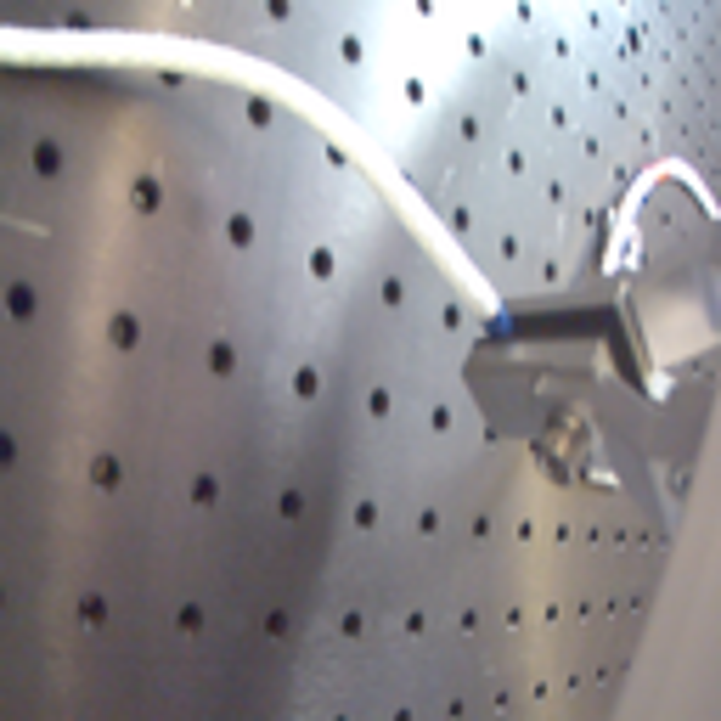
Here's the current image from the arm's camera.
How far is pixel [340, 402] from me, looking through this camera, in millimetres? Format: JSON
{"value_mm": 163}

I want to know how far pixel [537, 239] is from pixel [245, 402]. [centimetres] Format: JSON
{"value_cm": 12.4}

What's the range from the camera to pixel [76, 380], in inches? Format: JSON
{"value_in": 4.8}

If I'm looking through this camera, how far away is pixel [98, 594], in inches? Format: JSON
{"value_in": 4.9}

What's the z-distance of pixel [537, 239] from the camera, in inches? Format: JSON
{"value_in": 8.4}

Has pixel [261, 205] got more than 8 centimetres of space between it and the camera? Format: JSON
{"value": true}

